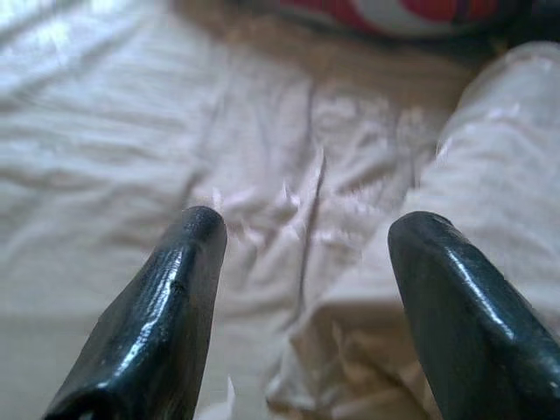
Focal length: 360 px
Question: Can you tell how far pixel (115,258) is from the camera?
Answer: 32.5 cm.

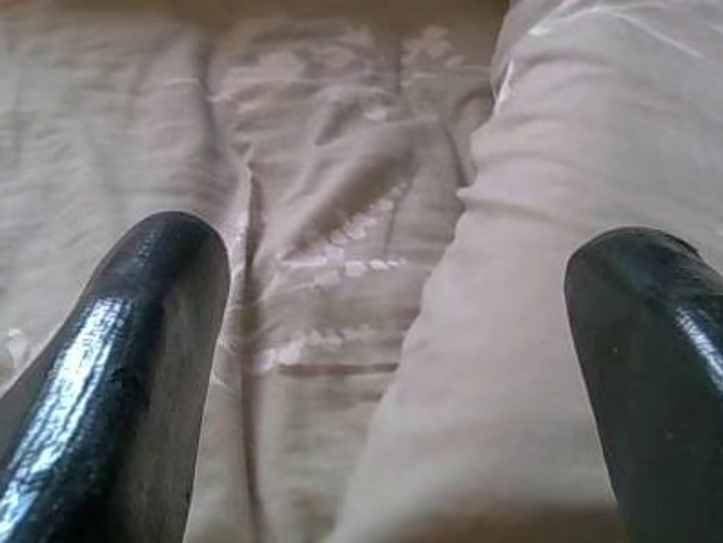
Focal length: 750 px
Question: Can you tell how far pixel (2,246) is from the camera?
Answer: 37.8 cm.

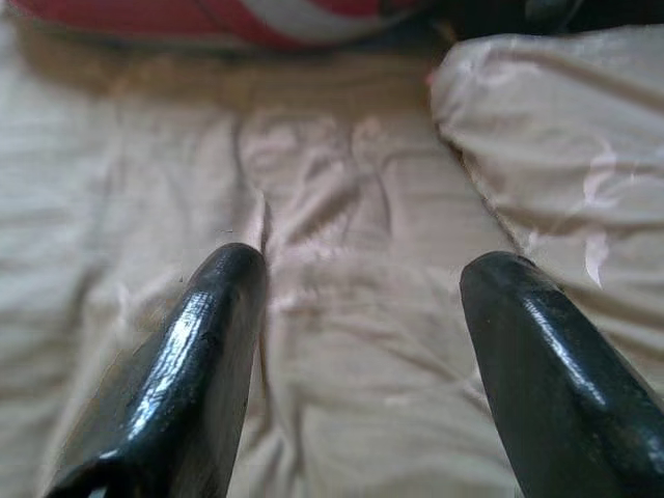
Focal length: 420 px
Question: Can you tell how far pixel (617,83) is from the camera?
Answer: 43.2 cm.

